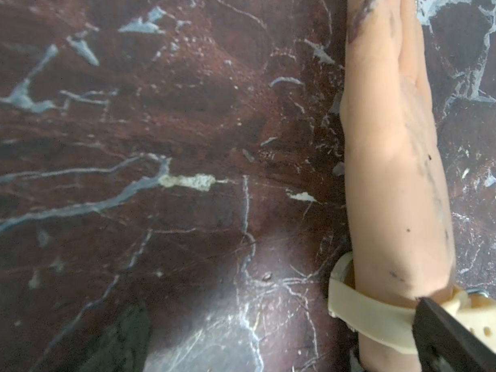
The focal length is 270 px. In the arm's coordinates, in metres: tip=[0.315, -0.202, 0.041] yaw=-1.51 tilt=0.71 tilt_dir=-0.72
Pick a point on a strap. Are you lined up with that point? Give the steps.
Strap: at (382, 321)
Where the gripper would land if lowered straight down: (248, 282)
Error right in the picture ≈ 0.041 m
Error up in the picture ≈ -0.012 m
Picture right, in the arm's axes = (cos(yaw), sin(yaw)) = (cos(-1.51), sin(-1.51)) = (0.061, -0.998)
Picture up, in the arm's axes = (-sin(yaw), cos(yaw)) = (0.998, 0.061)
Move = error right * picture right + error up * picture up = 0.041 * (0.061, -0.998) + (-0.012) * (0.998, 0.061) = (-0.009, -0.042) m
Target = tip + move = (0.315, -0.202) + (-0.009, -0.042) = (0.306, -0.244) m
Length of the move = sqrt((-0.009)^2 + (-0.042)^2) = 0.043 m
Lined up (within 0.02 m)? 0.043 >= 0.02, so no
